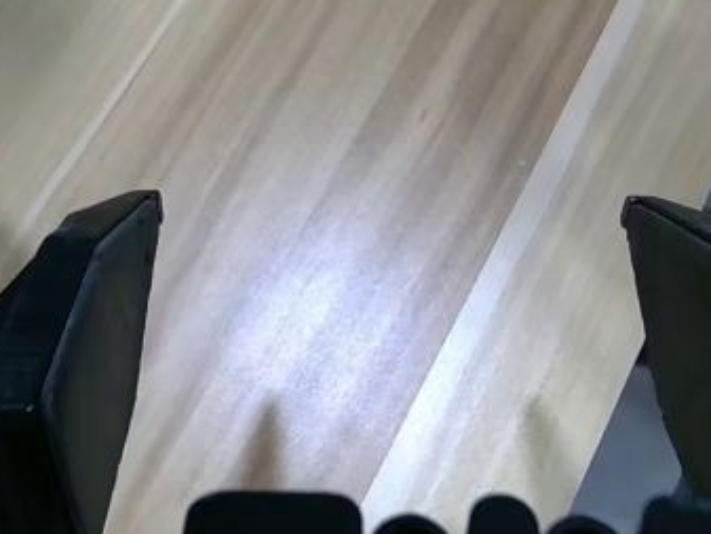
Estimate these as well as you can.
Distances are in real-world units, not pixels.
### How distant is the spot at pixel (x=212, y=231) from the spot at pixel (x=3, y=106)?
8.8 centimeters

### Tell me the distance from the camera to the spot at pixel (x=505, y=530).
6.5 centimeters

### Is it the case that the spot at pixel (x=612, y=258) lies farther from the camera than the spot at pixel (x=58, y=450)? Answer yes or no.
yes

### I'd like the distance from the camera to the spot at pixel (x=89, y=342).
9.5 centimeters

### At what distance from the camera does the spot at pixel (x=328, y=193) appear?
26.6 centimeters

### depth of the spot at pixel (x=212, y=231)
26.5 centimeters

